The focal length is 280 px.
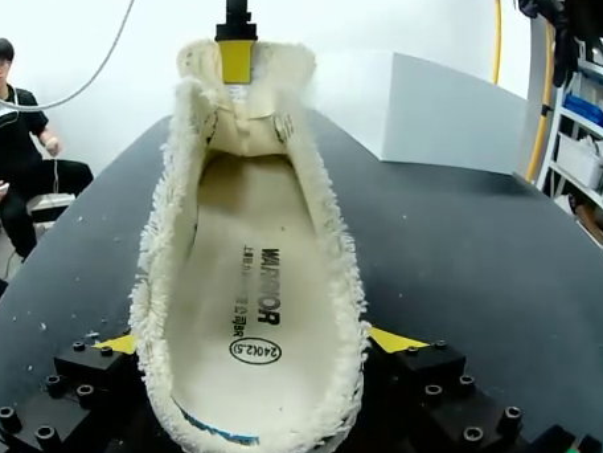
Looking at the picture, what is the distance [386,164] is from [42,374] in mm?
378

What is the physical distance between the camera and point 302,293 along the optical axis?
4.38 inches

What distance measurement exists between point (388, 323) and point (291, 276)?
61 millimetres

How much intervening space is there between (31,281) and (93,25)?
1.56 meters

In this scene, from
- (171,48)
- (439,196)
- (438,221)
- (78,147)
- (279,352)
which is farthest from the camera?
(78,147)

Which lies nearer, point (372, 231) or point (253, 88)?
point (253, 88)

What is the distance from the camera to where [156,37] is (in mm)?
1044

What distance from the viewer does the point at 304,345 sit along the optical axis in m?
0.09

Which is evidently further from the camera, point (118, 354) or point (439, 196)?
point (439, 196)

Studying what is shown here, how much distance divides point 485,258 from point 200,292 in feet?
0.68

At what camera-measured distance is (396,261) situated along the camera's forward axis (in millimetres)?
179

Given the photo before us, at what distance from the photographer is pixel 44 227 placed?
1.26 m

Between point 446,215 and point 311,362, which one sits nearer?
point 311,362

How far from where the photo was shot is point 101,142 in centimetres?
126.8

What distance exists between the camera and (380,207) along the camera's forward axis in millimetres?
240

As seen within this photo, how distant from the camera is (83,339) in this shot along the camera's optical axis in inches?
3.95

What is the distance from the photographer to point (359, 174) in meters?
0.30

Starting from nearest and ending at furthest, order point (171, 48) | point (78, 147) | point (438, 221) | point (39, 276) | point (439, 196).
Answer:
point (39, 276)
point (438, 221)
point (439, 196)
point (171, 48)
point (78, 147)

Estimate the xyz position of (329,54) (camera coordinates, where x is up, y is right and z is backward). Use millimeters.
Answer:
(340, 67, -482)

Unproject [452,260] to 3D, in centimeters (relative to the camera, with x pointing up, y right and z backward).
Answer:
(-2.4, 11.3, -18.4)

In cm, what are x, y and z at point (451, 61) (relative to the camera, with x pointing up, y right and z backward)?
(96.8, 93.2, -127.9)

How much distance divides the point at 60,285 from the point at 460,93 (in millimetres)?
472

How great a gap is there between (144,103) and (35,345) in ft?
4.99
